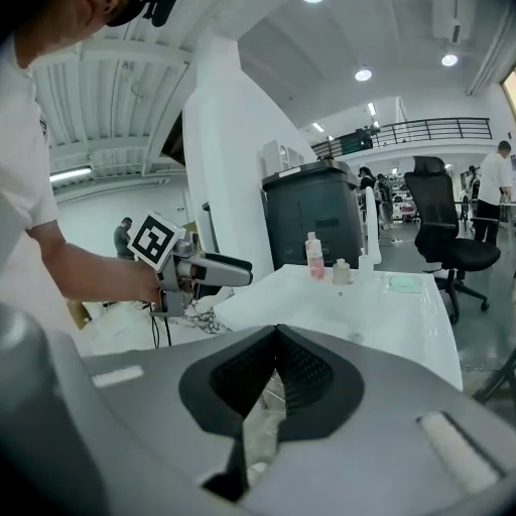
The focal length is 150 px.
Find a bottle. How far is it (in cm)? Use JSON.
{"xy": [313, 254], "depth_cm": 62.3}
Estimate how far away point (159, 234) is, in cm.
17.5
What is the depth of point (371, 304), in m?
0.504
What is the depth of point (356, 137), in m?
4.122
